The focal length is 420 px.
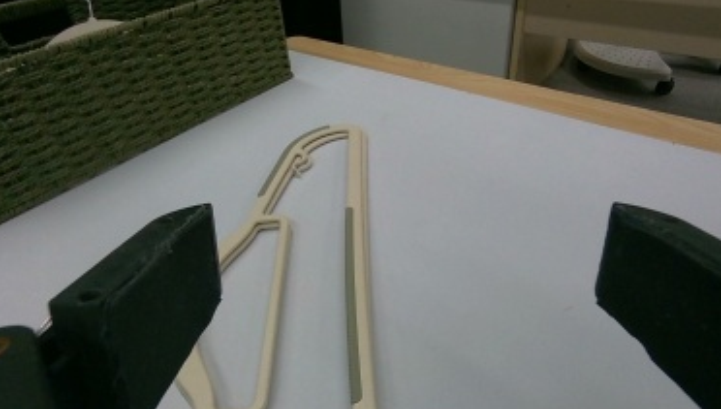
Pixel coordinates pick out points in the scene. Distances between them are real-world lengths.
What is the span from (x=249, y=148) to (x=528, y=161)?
0.860ft

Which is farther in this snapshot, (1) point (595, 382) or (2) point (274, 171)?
(2) point (274, 171)

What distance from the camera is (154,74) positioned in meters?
0.413

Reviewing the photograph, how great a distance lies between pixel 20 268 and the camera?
1.046 ft

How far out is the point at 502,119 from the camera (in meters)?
0.413

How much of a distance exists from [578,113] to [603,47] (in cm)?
159.8

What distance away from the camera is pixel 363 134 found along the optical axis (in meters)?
0.415

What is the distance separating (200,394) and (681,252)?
22.7cm

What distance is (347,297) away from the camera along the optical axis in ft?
0.855

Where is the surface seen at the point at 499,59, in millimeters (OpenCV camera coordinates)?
(494, -519, 1475)

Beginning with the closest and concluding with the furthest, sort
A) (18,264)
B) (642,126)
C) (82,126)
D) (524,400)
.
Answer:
1. (524,400)
2. (18,264)
3. (82,126)
4. (642,126)

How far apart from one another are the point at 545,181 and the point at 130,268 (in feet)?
1.069

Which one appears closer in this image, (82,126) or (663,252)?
(663,252)

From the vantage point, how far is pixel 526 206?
314 mm

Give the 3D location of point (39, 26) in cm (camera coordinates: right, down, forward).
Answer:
(-41.0, -22.8, 53.7)

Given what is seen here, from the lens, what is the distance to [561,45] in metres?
1.776

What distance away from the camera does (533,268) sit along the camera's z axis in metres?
0.269

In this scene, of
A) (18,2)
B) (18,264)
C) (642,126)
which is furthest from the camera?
(18,2)

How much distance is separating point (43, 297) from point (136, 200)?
4.15 inches

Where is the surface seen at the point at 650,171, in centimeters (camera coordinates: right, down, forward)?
(23.2, -2.6, 33.0)

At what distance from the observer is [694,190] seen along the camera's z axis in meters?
0.306

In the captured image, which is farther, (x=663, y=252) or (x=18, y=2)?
(x=18, y=2)

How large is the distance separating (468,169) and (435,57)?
1.382 m
